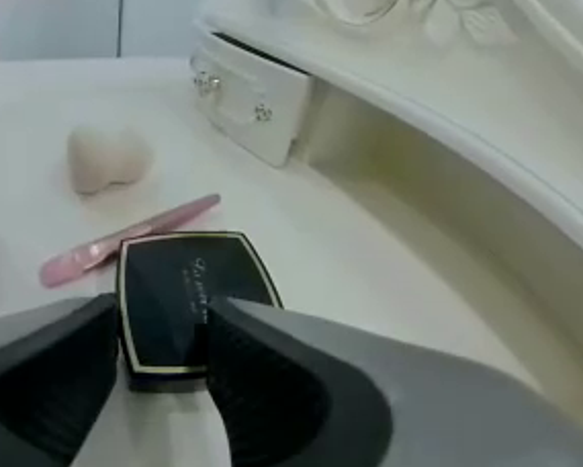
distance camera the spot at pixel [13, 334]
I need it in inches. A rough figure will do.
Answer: 2 in or so.
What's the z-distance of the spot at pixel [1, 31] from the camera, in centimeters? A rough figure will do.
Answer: Roughly 71 cm from the viewpoint.
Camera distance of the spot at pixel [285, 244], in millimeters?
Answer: Close to 191 mm.
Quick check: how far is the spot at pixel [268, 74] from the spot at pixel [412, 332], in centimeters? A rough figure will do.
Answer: About 18 cm apart.
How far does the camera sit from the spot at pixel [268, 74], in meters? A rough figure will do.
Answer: 0.21 m.
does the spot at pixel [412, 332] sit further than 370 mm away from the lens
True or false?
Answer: false
